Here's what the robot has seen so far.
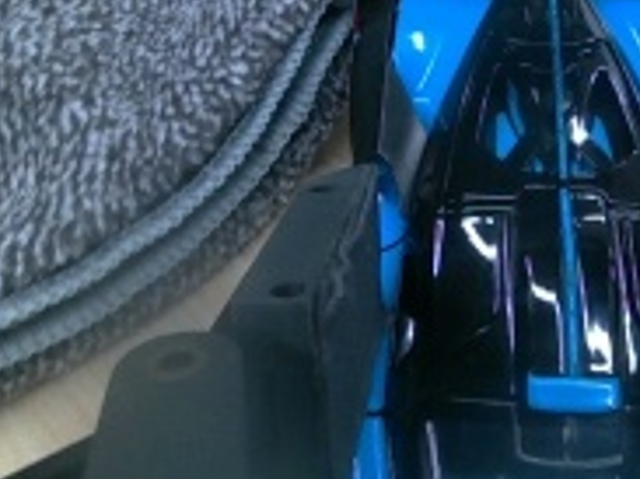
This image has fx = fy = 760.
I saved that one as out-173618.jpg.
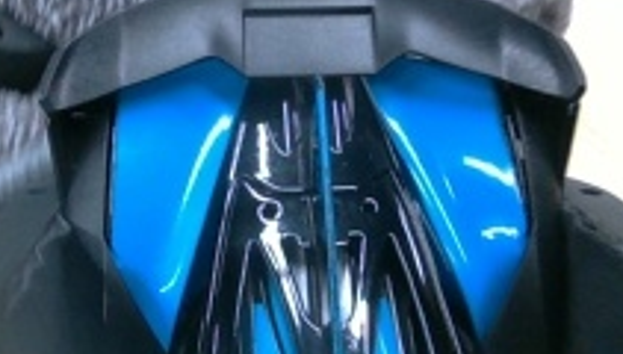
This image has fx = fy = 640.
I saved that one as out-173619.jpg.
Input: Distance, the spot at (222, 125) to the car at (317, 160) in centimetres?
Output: ~1.2 cm
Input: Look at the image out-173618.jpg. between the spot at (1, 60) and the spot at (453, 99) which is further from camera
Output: The spot at (1, 60), it's more distant.
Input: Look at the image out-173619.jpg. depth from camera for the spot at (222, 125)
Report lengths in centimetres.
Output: Somewhere near 7.6 cm.
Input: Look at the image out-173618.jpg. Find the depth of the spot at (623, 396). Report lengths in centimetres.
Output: Estimated at 7.9 cm.
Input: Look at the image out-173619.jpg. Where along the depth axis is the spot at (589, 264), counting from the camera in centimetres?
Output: 7.7 cm or so.
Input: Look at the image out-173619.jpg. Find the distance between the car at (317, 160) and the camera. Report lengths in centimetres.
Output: Depth: 7.6 cm.
